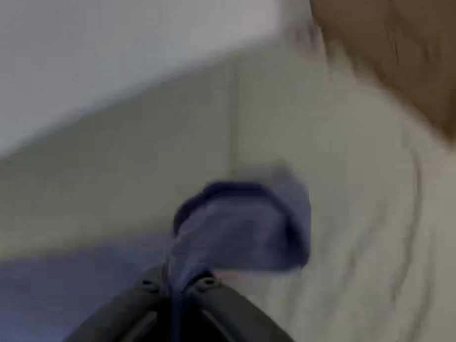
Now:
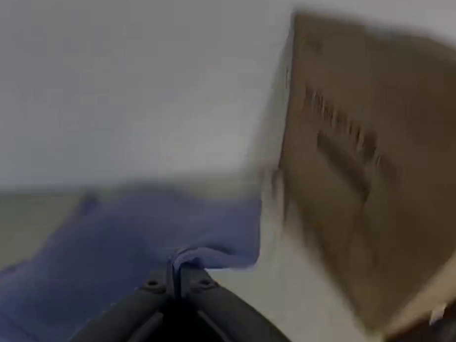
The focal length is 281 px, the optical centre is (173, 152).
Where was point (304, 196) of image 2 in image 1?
[342, 34]
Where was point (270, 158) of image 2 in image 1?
[301, 12]
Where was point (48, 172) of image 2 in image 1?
[94, 90]
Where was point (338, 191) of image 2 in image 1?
[365, 2]
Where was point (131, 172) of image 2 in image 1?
[170, 65]
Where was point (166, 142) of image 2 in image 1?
[194, 24]
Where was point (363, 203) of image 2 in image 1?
out of view
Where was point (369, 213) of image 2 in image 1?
[397, 2]
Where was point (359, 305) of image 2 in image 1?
[427, 111]
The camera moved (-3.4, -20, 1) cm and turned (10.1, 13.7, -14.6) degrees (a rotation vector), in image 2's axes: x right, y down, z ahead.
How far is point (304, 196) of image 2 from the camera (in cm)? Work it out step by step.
Match in image 1: (342, 34)
Lens distortion: too large to triangulate
Estimated depth ≈ 68.7 cm
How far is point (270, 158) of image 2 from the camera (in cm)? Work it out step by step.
Match in image 1: (301, 12)
Lens distortion: too large to triangulate
Estimated depth ≈ 86.2 cm
